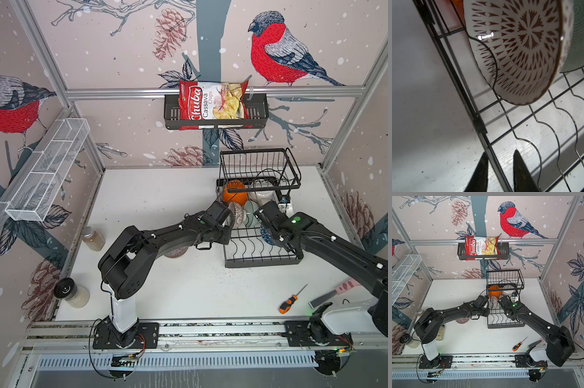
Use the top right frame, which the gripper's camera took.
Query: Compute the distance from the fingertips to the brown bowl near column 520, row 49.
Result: 4.1 inches.
